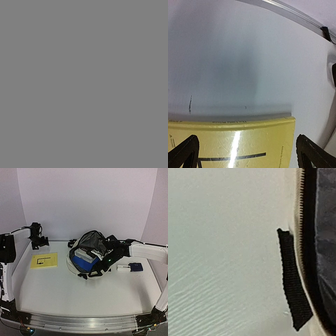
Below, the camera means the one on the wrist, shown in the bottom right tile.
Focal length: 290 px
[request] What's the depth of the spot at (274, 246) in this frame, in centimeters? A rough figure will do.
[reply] approx. 23 centimeters
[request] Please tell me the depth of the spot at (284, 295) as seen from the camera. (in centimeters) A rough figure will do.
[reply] approx. 22 centimeters
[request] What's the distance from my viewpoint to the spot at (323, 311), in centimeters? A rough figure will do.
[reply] approx. 16 centimeters
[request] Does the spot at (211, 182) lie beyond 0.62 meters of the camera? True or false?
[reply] false
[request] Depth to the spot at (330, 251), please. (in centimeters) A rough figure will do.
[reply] approx. 17 centimeters
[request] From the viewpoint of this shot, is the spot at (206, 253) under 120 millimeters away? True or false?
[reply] false
